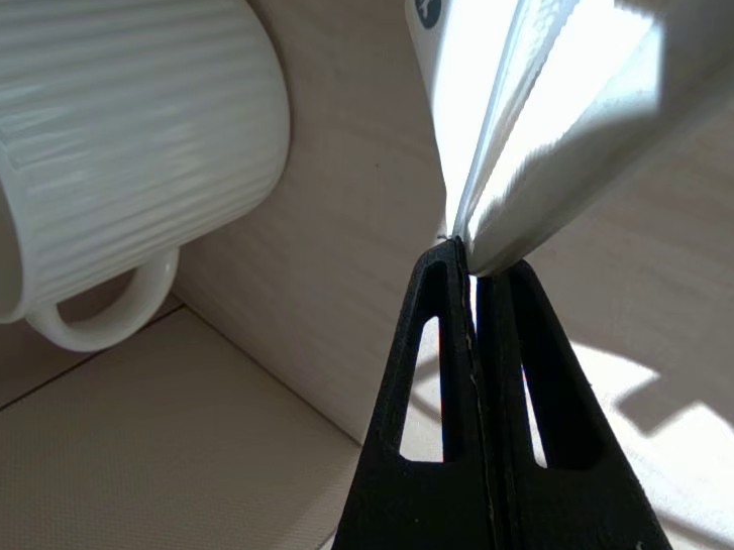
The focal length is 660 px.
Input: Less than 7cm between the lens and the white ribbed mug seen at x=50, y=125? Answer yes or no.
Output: No.
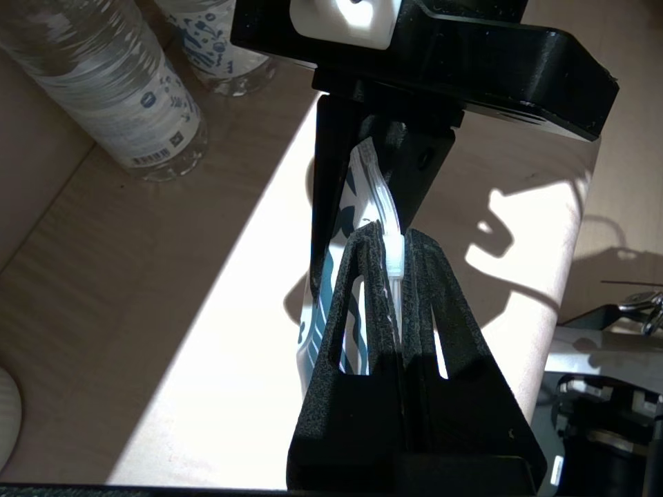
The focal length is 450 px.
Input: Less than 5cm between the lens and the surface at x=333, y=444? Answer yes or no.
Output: No.
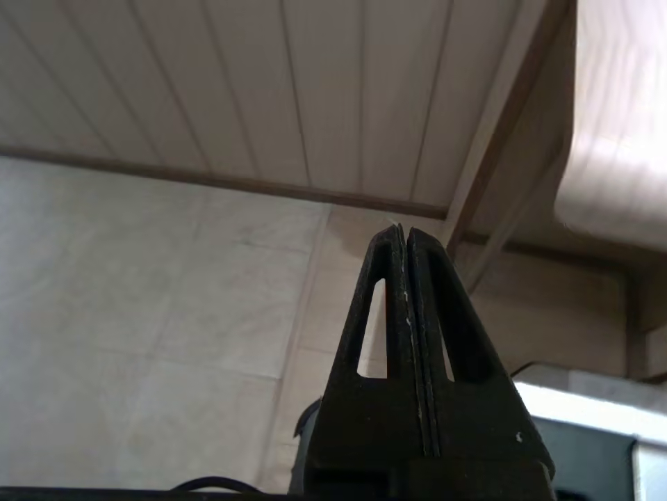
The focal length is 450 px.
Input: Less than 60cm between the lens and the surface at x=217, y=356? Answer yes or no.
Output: No.
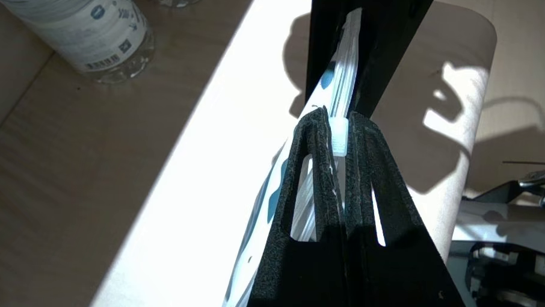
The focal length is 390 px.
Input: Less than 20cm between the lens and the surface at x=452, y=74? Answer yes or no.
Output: No.
